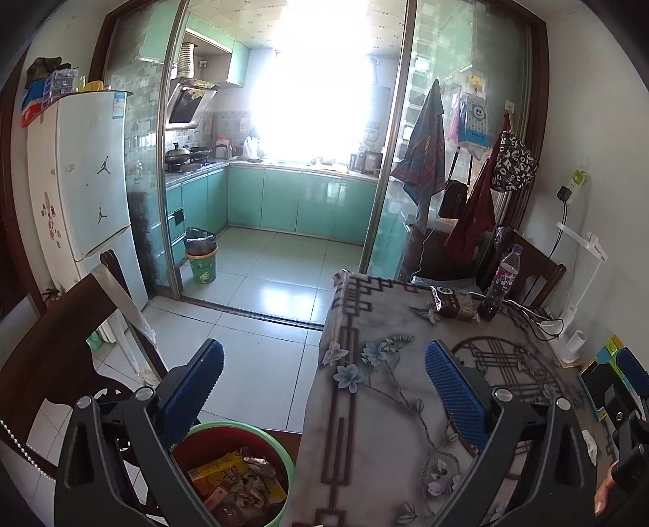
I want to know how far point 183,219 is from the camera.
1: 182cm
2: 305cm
1: 182cm
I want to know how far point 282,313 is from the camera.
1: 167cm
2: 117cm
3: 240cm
1: 167cm
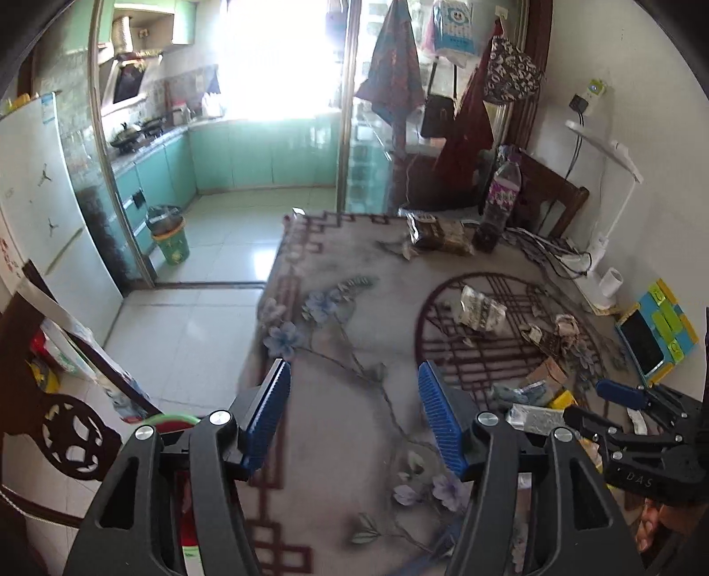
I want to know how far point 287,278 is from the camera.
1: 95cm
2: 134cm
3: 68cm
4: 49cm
4: 49cm
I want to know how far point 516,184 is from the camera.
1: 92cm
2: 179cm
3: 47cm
3: 47cm
